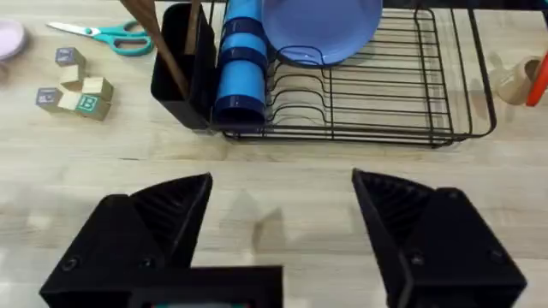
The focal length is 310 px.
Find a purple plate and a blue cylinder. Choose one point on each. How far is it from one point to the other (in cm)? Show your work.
Purple plate: pixel (321, 26), depth: about 49.4 cm
Blue cylinder: pixel (241, 64), depth: about 45.3 cm
Difference in the image plane: about 14.1 cm
Depth difference = 49.4 - 45.3 = 4.1 cm
Straight-line distance = sqrt(difference in the image plane^2 + depth difference^2) = sqrt(14.1^2 + 4.1^2) = 14.7 cm
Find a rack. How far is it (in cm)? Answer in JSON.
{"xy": [377, 95], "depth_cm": 53.9}
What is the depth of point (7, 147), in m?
0.500
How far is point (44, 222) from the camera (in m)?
0.461
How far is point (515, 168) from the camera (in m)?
0.497
